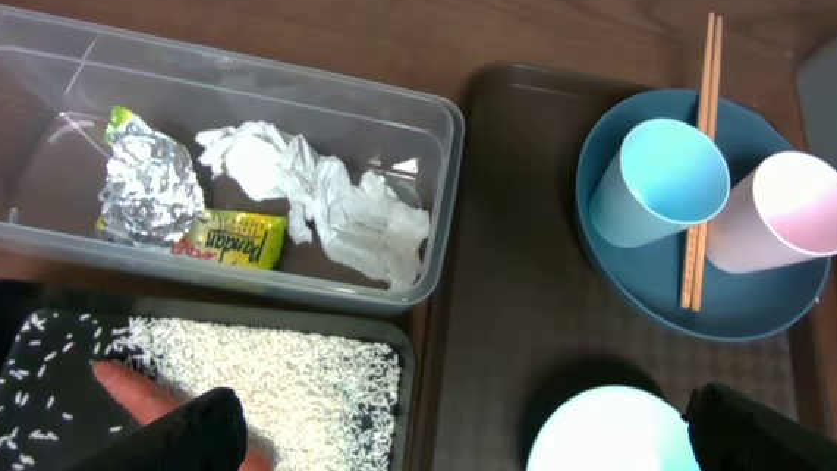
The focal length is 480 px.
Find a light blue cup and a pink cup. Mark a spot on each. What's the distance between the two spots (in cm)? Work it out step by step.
Light blue cup: at (660, 195), depth ≈ 36.5 cm
Pink cup: at (787, 220), depth ≈ 35.8 cm
Difference across the image ≈ 9.6 cm
Depth difference = 36.5 - 35.8 = 0.7 cm
Total distance = √(difference across the image² + depth difference²) = √(9.6² + 0.7²) = 9.6 cm
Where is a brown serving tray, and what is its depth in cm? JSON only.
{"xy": [537, 338], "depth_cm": 35.1}
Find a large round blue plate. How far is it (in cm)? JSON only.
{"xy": [755, 302], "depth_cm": 36.1}
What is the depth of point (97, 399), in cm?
29.9
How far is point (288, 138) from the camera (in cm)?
33.3
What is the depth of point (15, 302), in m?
0.312
